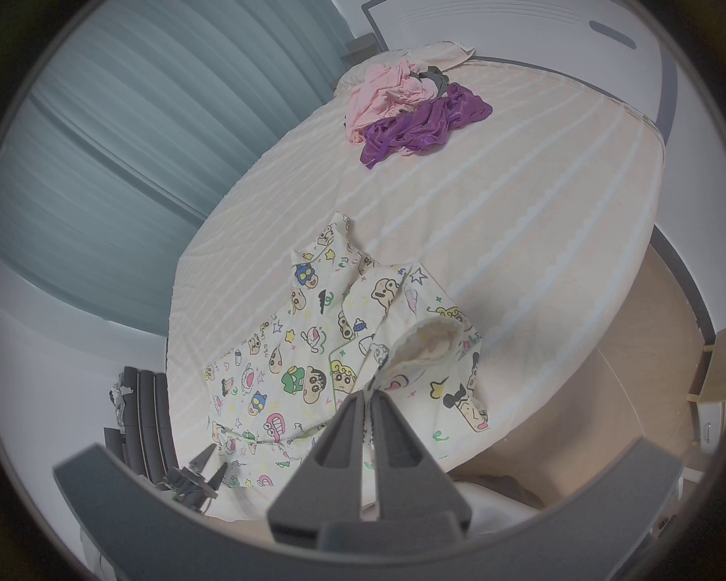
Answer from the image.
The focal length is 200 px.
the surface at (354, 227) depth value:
36.2 cm
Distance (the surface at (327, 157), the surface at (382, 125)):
20.5 cm
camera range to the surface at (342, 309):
28.0 cm
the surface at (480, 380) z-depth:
19.1 cm
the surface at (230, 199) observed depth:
86.1 cm
